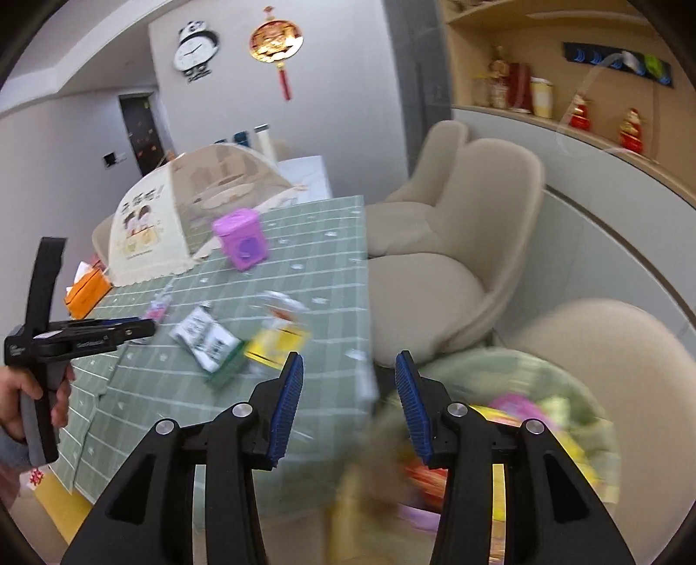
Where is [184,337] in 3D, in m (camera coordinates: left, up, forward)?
(0.232, -0.063, 0.328)

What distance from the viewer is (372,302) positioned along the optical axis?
2.839 feet

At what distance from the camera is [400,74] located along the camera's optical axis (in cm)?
143.7

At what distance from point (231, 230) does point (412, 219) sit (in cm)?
92.2

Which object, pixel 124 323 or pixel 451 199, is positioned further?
pixel 451 199

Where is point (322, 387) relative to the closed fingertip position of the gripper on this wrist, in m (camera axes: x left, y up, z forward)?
(0.028, -0.064, 0.145)

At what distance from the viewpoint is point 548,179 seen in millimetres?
600

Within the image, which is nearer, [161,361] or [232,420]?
[232,420]

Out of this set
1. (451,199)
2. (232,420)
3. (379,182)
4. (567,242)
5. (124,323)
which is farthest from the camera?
(379,182)

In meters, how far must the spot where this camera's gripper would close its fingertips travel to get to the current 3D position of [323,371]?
0.171

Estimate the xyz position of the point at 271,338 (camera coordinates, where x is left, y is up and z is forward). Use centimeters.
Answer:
(9.0, -5.3, 30.3)

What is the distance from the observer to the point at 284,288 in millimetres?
416

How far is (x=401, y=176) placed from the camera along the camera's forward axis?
6.824ft

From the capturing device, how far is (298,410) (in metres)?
0.256

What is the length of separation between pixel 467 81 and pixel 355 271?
3.997 ft

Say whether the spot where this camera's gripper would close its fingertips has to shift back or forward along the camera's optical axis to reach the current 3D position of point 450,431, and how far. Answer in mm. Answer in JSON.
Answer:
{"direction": "back", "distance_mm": 59}

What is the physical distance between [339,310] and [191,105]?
2.291m

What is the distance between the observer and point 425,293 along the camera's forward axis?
2.792 ft

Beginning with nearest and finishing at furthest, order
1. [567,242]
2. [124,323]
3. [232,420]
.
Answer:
[232,420], [124,323], [567,242]

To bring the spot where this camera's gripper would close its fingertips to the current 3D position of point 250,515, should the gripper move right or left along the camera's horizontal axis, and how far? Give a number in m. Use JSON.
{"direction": "left", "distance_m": 0.023}

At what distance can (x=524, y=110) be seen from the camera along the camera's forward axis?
0.746m

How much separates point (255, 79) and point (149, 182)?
1.579 meters

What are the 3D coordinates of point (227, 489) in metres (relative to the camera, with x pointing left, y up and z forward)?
(0.028, -0.047, 0.046)

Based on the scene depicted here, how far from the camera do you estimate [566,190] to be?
541 millimetres

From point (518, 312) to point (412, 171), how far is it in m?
1.441

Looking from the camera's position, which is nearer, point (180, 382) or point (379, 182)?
point (180, 382)

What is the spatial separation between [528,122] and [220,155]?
0.994 m
